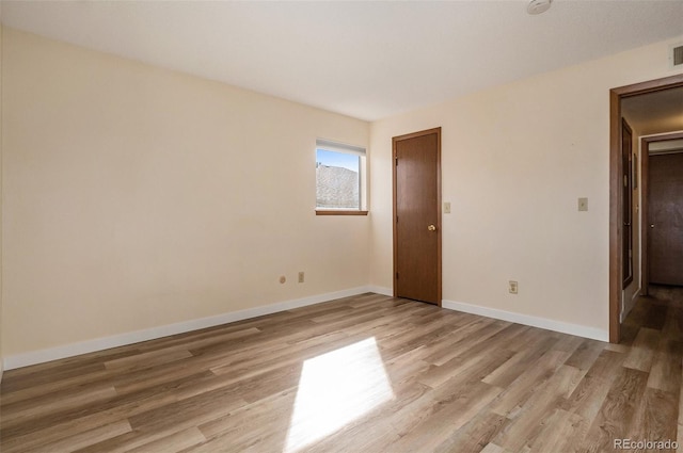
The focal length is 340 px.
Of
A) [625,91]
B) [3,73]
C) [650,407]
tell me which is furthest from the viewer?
[625,91]

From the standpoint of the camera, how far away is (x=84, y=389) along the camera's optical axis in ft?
6.89

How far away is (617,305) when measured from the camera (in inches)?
111

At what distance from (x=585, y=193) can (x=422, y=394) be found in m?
2.29

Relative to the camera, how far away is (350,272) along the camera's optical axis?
4.59 m

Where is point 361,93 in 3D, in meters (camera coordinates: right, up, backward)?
(0.21, 1.42, -3.62)

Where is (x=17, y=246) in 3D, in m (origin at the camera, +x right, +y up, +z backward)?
(-2.27, -0.14, -2.38)

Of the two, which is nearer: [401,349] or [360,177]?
[401,349]

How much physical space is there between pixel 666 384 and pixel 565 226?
137 centimetres

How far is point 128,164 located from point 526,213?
3.63m

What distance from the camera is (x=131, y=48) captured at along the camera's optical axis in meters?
2.65

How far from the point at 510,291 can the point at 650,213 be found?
3738mm

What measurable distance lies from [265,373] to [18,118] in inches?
97.5

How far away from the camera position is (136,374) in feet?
7.53

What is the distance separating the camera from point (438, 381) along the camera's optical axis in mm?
2174

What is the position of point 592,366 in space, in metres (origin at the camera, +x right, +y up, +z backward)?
(1.76, -0.98, -2.38)

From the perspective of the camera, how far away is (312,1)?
6.83 feet

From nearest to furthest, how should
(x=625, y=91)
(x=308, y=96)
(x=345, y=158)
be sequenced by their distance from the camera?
(x=625, y=91) < (x=308, y=96) < (x=345, y=158)

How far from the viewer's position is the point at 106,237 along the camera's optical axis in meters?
2.73

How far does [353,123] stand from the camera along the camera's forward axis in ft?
15.1

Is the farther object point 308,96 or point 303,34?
point 308,96

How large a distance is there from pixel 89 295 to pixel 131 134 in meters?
1.34

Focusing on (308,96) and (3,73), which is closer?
(3,73)
